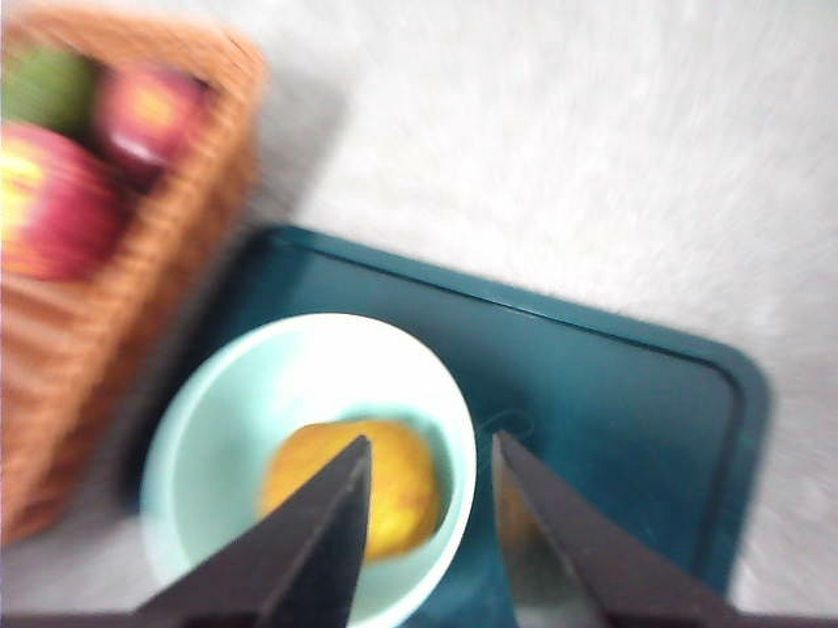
Input: In the direction the gripper is pointing, how far off is the bowl at pixel [197, 431]? I need it in cm. A rough figure will do.
Output: 10cm.
Input: Q: in the tool frame, how should the end effector translate to align with the brown fruit at pixel [402, 487]? I need it in cm. A rough figure will do.
Output: Needs 1cm left and 7cm down to point at the brown fruit at pixel [402, 487].
Input: How far must you still advance to be level with the plate at pixel [616, 391]? I need it in cm. A rough figure will do.
Output: 13cm from the fingertips.
Input: Where does the plate at pixel [616, 391] sit, left or right, with respect to the gripper?
Output: I'm going with right.
Input: What is the remaining forward travel for the fingers to reach the brown fruit at pixel [402, 487]? I need it in cm. A rough figure will do.
Output: 8cm forward.
Input: Sideways, where's the bowl at pixel [197, 431] compared to the fingertips? I need it in cm. A rough figure will do.
Output: Estimate: 9cm left.
